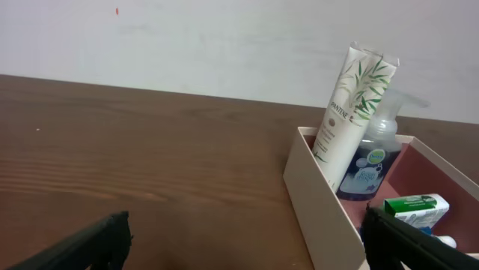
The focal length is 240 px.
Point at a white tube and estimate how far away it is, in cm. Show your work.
Position in the image: (368, 70)
Edges: (327, 108), (366, 125)
Apparent size = √((366 − 327)² + (125 − 108)²) = 43 px
Real size ≈ 4.7 cm
Depth = focal length × real size / apparent size = 240 × 4.7 / 43 = 26.2 cm
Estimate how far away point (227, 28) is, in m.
0.53
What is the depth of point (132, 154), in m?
0.38
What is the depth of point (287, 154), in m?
0.44
